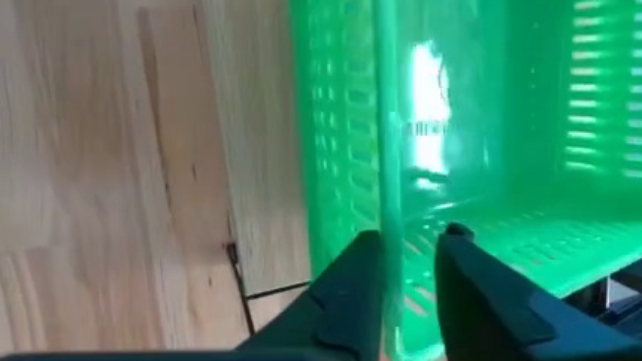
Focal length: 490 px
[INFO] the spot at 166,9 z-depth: 21.5 cm.
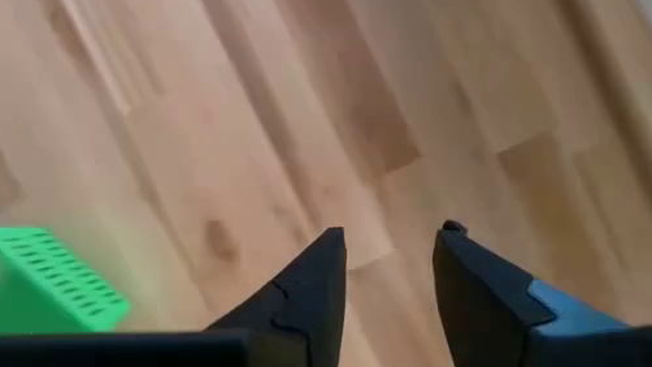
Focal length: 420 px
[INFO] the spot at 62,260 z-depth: 29.9 cm.
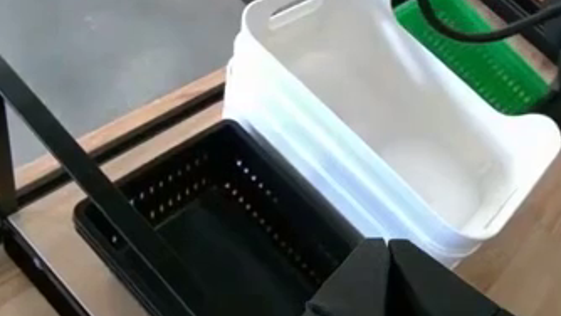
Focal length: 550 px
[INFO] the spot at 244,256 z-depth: 37.5 cm.
